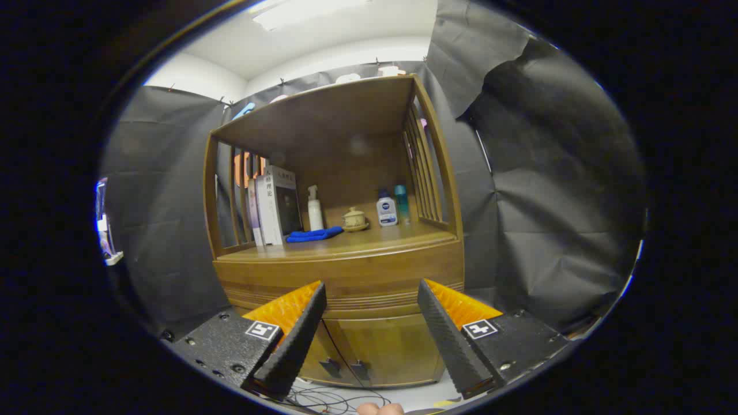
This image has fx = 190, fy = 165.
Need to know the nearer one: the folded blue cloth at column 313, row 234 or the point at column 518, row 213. the folded blue cloth at column 313, row 234
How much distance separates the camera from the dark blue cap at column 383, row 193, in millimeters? about 617 mm
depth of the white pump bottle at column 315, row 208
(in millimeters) about 620 mm
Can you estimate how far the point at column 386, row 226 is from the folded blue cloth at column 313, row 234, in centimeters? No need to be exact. about 23 cm
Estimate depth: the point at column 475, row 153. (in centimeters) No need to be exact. about 84 cm
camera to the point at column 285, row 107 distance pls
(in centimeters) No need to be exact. about 33 cm
